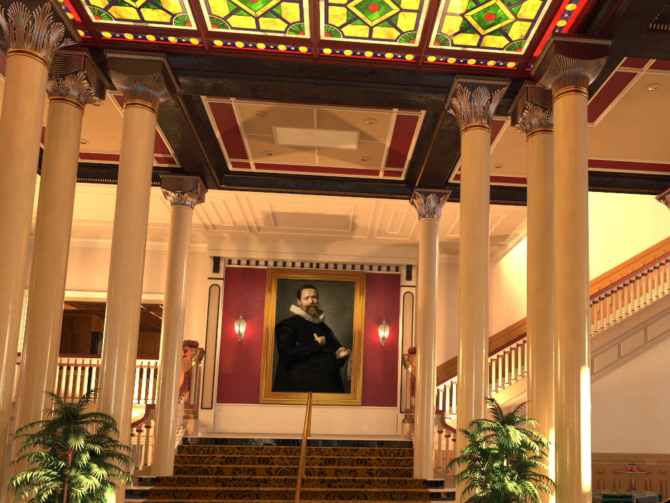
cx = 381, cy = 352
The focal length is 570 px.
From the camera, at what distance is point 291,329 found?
14.4 meters

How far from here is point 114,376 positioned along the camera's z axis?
19.9ft

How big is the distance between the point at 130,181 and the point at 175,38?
5.79 ft

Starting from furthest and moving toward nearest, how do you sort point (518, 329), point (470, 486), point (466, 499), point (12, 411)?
point (518, 329) > point (12, 411) > point (466, 499) > point (470, 486)

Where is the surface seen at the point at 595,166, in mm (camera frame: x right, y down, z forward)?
(3607, -3146, 9617)

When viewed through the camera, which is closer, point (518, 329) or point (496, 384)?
point (496, 384)

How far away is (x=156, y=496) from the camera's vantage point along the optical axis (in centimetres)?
865

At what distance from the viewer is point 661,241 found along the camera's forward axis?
1585 cm

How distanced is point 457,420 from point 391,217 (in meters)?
7.07

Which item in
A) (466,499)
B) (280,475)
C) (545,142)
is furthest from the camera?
(280,475)

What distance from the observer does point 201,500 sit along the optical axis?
28.2 ft

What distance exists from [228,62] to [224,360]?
27.8ft

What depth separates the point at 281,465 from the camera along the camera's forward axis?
962cm

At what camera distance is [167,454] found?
9088mm

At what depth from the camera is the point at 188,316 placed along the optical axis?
14451mm

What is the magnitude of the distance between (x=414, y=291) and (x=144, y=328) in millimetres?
9752

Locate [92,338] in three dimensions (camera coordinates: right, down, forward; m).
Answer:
(-8.32, -0.42, 16.47)

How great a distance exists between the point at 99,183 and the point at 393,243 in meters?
6.84

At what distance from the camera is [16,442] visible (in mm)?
5901

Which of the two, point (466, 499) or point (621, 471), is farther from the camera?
point (621, 471)

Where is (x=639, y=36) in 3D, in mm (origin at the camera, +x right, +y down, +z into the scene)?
(2665, -3301, 5937)

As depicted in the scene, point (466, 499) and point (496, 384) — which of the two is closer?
point (466, 499)

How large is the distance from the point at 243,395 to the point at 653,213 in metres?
12.2
